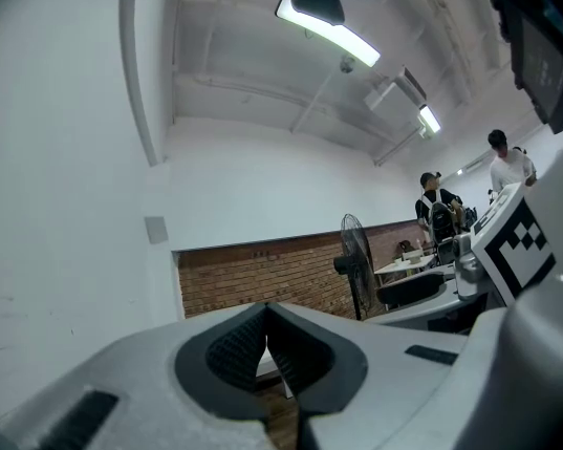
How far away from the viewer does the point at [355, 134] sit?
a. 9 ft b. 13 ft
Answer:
a.
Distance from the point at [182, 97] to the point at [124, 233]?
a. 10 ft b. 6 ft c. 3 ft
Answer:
b.
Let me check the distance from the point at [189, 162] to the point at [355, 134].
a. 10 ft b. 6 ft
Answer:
a.
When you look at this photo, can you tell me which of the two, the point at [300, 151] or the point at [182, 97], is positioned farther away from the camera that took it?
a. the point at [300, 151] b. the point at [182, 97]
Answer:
a.
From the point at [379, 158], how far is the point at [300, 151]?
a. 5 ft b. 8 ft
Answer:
b.
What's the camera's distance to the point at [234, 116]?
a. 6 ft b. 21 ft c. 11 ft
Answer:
a.
